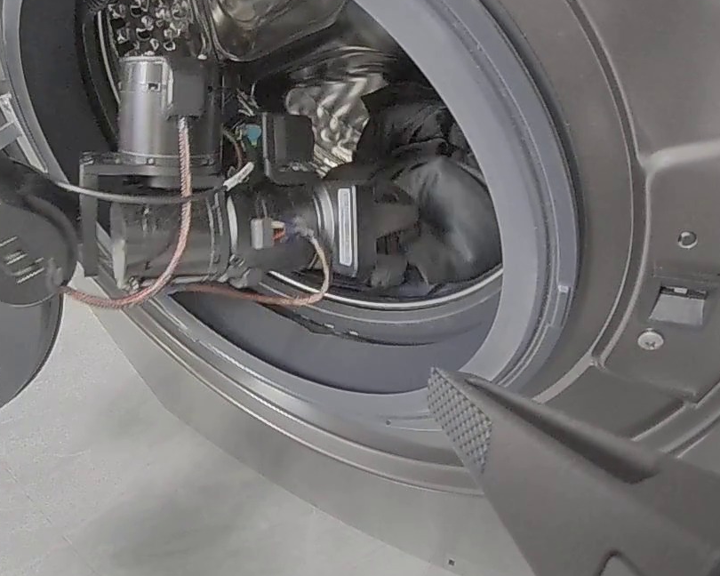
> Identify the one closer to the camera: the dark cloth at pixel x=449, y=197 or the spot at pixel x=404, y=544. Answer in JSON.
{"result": "dark cloth at pixel x=449, y=197"}
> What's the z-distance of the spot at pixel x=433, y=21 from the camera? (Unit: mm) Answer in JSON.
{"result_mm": 100}
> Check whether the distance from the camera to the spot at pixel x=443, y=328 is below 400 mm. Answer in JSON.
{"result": true}
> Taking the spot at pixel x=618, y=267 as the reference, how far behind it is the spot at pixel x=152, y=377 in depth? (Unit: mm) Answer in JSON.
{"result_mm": 404}
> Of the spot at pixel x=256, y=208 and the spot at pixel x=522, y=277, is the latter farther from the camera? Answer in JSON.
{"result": false}
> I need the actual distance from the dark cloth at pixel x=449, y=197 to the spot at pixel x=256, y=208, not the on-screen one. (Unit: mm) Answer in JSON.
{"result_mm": 145}
